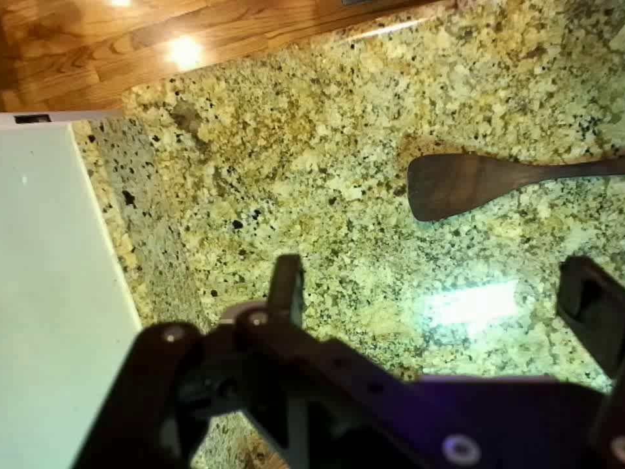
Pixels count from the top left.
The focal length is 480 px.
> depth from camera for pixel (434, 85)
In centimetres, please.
50.1
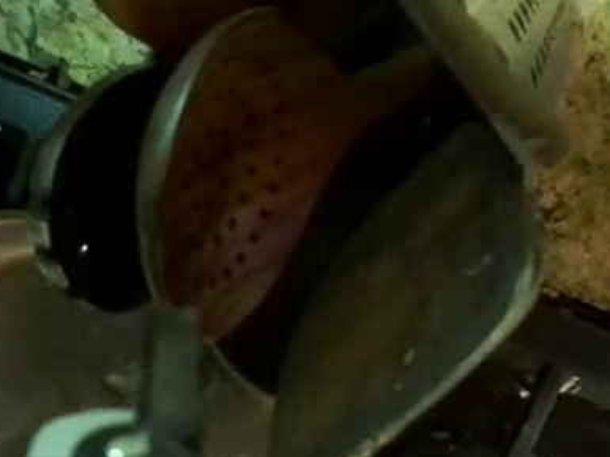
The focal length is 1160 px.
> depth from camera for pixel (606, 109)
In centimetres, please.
49.6
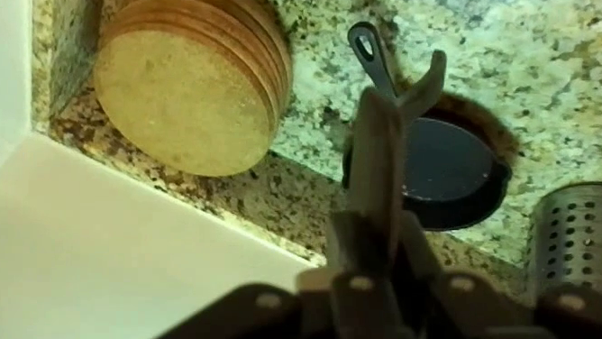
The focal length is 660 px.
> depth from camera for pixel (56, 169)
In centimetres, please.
70.3
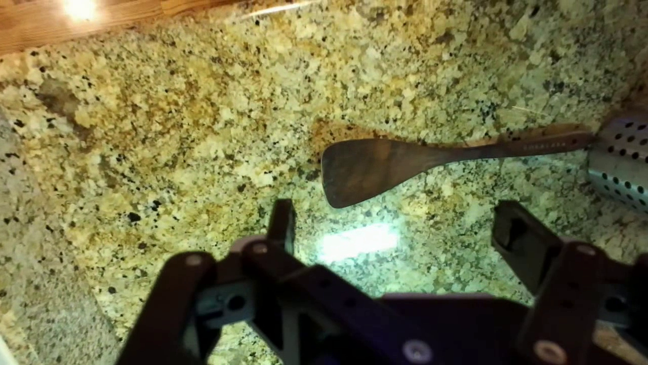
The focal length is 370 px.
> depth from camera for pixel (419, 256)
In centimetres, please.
45.9
